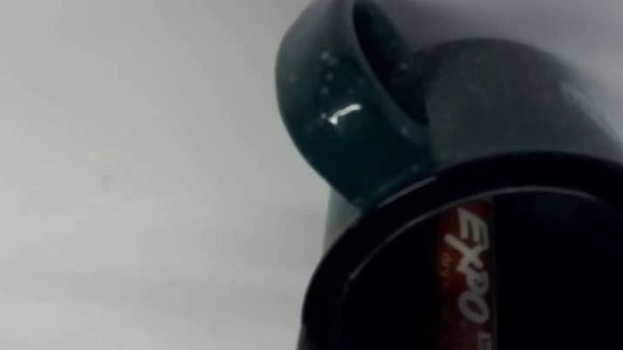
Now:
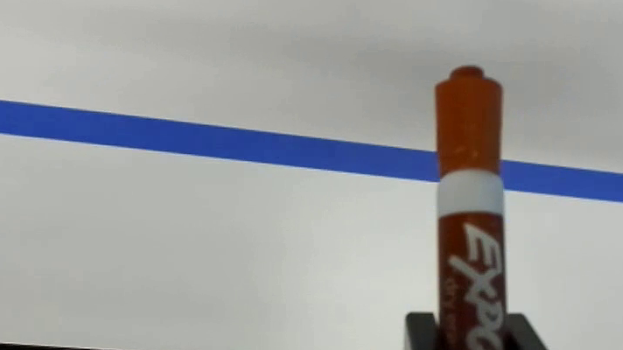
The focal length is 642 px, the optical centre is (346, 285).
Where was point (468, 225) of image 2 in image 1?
moved
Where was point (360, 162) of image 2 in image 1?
out of view
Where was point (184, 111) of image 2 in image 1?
out of view
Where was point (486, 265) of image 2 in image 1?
moved
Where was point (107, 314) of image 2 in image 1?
out of view
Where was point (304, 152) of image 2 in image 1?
out of view
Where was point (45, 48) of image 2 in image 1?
out of view
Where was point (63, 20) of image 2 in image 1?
out of view
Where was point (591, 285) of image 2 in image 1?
out of view
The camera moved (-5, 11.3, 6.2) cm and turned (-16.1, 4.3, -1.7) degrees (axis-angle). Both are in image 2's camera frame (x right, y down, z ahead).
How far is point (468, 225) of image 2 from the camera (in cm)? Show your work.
Match in image 1: it moved, so can't triangulate
Depth by eye ≈ 15.3 cm
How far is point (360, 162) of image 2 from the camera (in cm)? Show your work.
Match in image 1: out of view, so can't triangulate
Depth by eye ≈ 37.0 cm
